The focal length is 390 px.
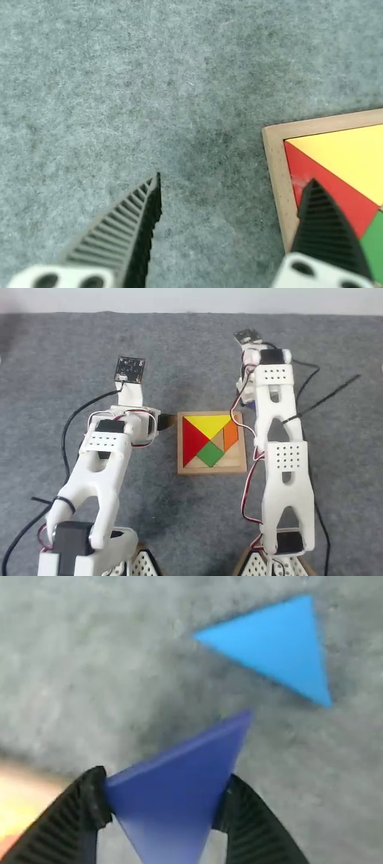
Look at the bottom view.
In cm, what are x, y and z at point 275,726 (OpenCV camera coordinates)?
(2.9, 0.2, 13.6)

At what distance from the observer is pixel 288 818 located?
149 mm

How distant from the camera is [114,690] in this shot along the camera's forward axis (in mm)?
129

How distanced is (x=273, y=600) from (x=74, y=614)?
61 millimetres

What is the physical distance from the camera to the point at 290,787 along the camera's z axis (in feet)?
0.476

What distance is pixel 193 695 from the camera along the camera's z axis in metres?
0.131

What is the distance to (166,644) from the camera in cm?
12.5

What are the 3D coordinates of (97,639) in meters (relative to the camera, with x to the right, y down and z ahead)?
(-0.030, -0.025, 0.123)

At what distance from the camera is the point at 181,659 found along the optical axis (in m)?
0.127

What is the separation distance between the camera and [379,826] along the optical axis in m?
0.153

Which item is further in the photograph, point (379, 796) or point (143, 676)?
point (379, 796)

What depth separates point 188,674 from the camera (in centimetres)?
12.8

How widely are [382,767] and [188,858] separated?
0.076 meters

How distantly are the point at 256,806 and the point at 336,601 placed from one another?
0.219 feet

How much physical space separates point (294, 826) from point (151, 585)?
101mm

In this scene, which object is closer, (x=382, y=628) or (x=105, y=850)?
(x=382, y=628)

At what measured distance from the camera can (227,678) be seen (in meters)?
0.130

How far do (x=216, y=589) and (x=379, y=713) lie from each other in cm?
6.9

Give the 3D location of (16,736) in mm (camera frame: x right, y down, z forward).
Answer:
(-60, 6, 132)

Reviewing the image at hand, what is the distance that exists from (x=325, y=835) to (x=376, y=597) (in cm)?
8.6
